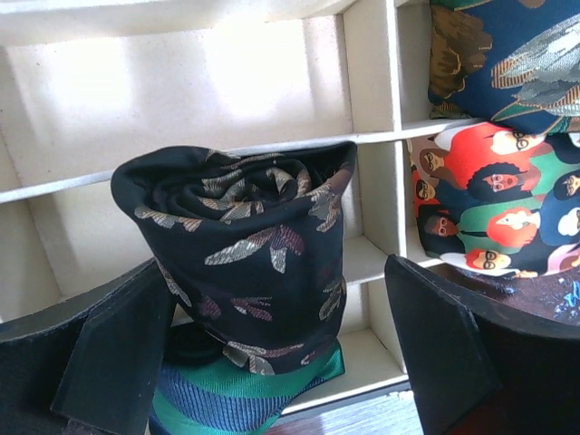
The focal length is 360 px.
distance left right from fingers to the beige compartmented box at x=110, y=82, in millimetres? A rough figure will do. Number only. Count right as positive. -76
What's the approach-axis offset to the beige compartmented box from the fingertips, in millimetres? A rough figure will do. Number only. 65
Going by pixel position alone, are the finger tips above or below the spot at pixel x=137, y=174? below
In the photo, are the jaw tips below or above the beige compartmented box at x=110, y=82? below
